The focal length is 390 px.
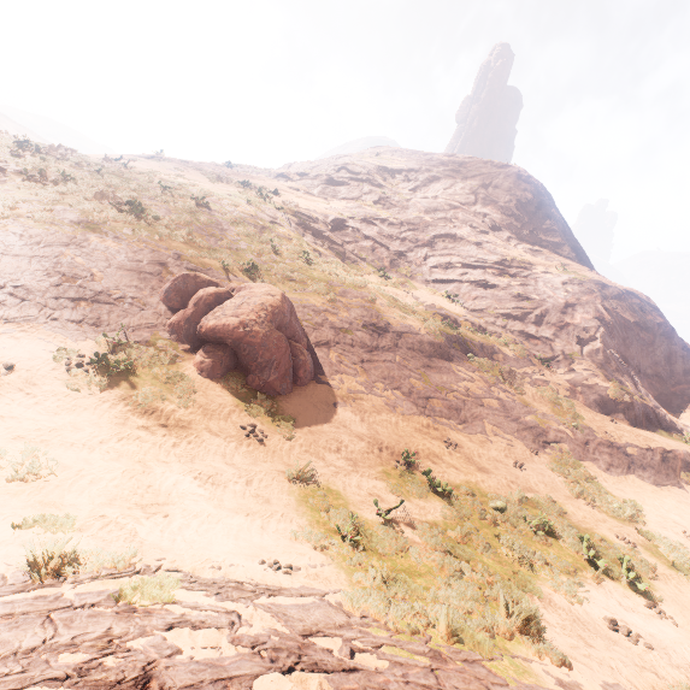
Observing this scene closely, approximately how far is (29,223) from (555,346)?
25.7 metres

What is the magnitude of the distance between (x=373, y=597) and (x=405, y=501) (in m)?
4.44

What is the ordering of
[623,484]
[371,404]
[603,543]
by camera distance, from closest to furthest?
1. [603,543]
2. [371,404]
3. [623,484]

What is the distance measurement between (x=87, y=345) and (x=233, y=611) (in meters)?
9.52

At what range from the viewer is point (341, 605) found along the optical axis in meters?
5.00

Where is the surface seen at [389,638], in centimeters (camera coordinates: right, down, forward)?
(51, 333, 431)

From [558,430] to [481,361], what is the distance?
440 centimetres

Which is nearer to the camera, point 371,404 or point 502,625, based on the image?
point 502,625

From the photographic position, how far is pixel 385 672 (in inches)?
136

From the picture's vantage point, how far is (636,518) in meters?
12.1

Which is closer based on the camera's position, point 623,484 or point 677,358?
point 623,484

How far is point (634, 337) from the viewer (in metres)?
27.2

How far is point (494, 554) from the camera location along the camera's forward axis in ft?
27.3

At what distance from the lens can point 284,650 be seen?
3.42m

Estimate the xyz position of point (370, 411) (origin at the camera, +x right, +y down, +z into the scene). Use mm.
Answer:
(870, 2261, 13125)

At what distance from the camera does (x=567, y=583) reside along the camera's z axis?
7.89m

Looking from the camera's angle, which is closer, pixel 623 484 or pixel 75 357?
pixel 75 357

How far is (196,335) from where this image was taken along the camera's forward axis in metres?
12.2

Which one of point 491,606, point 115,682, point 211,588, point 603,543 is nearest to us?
point 115,682

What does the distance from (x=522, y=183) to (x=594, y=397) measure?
101 feet

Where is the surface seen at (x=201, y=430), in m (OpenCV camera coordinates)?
(-3.54, 2.12, 9.55)

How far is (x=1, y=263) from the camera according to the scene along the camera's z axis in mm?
11843

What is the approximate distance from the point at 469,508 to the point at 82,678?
29.5ft
